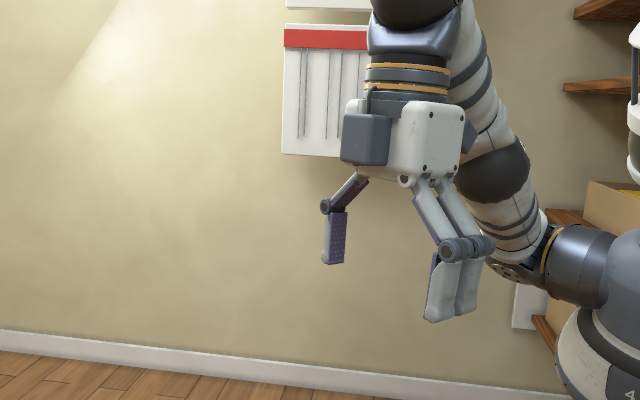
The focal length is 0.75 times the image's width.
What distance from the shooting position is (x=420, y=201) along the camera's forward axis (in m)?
0.330

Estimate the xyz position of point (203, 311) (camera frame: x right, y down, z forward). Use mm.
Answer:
(-520, 498, 2148)

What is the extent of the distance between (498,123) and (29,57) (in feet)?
7.033

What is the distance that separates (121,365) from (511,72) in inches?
82.56

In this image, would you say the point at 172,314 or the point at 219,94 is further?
the point at 172,314

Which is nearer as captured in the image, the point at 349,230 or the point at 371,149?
the point at 371,149

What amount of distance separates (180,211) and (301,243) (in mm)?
541

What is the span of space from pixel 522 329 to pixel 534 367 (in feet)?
0.580

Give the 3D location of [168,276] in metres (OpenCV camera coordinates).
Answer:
(-0.673, 0.340, 2.137)

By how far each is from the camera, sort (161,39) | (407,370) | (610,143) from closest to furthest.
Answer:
1. (610,143)
2. (161,39)
3. (407,370)

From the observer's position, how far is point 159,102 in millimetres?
1985

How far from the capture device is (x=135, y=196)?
6.832 ft

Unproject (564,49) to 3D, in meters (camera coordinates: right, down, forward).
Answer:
(0.885, -0.545, 1.741)

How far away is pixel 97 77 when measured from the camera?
199.9 cm

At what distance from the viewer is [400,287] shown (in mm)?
2002

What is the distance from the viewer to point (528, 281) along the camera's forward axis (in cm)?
75.2

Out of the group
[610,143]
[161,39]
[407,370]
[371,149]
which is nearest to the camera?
[371,149]

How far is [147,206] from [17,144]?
2.100 feet

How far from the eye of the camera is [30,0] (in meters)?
1.973

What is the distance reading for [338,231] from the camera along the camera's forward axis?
1.422 feet

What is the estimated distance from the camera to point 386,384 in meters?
2.072

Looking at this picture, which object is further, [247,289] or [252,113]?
[247,289]

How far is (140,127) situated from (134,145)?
0.271 feet
